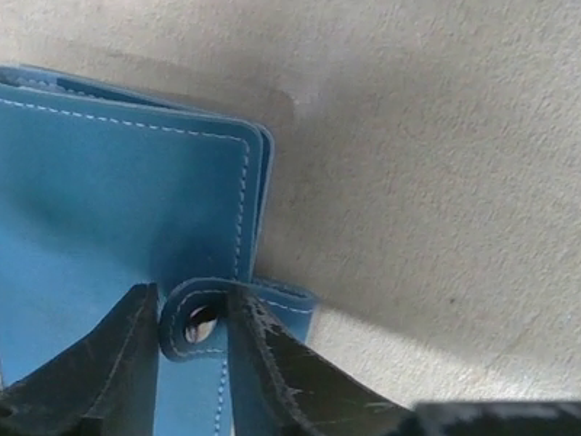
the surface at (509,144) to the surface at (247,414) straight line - 2.9 inches
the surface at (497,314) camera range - 5.8 inches
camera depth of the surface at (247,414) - 4.0 inches
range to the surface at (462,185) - 5.4 inches
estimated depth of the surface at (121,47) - 5.7 inches
